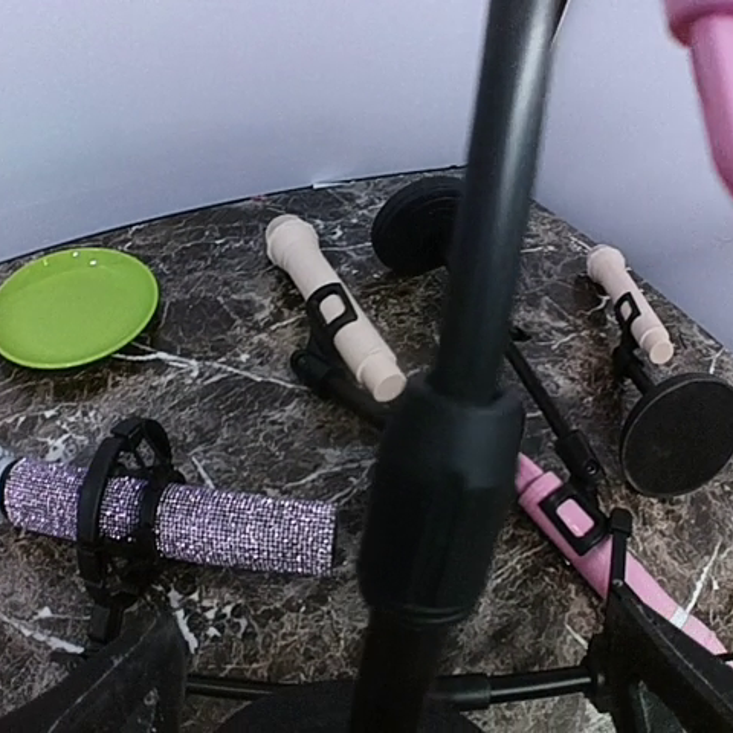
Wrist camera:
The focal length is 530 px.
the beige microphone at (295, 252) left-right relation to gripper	left
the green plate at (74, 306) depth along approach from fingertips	31 cm
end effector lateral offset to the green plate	left by 26 cm
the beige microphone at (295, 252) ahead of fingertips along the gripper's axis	38 cm
